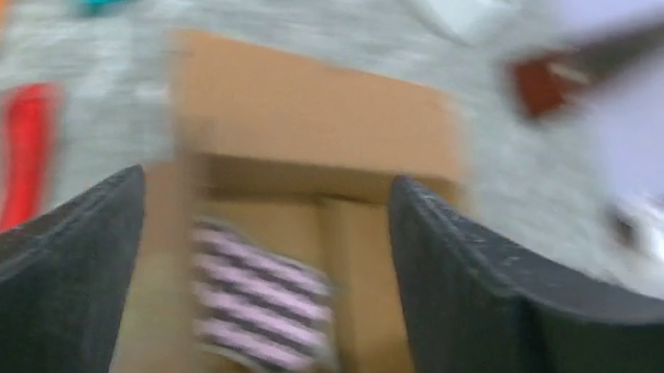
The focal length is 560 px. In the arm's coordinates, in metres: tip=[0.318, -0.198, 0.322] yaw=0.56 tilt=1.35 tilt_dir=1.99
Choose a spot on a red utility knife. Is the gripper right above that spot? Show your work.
Red utility knife: at (27, 130)
Spot straight below the gripper: (61, 293)
Error right in the picture: about -0.045 m
Error up in the picture: about 0.105 m
Picture right, in the arm's axes = (cos(yaw), sin(yaw)) = (cos(0.56), sin(0.56)) = (0.847, 0.531)
Picture up, in the arm's axes = (-sin(yaw), cos(yaw)) = (-0.531, 0.847)
Move = error right * picture right + error up * picture up = -0.045 * (0.847, 0.531) + 0.105 * (-0.531, 0.847) = (-0.094, 0.065) m
Goal = tip + move = (0.318, -0.198) + (-0.094, 0.065) = (0.224, -0.133) m
Length of the move = sqrt((-0.094)^2 + 0.065^2) = 0.114 m
Lined up (within 0.02 m)? 0.114 >= 0.02, so no
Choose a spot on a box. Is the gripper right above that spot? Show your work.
Box: at (294, 147)
Spot straight below the gripper: (61, 293)
Error right in the picture: about 0.125 m
Error up in the picture: about 0.099 m
Picture right, in the arm's axes = (cos(yaw), sin(yaw)) = (cos(0.56), sin(0.56)) = (0.847, 0.531)
Picture up, in the arm's axes = (-sin(yaw), cos(yaw)) = (-0.531, 0.847)
Move = error right * picture right + error up * picture up = 0.125 * (0.847, 0.531) + 0.099 * (-0.531, 0.847) = (0.053, 0.150) m
Goal = tip + move = (0.318, -0.198) + (0.053, 0.150) = (0.371, -0.048) m
Length of the move = sqrt(0.053^2 + 0.150^2) = 0.159 m
Lined up (within 0.02 m)? 0.159 >= 0.02, so no
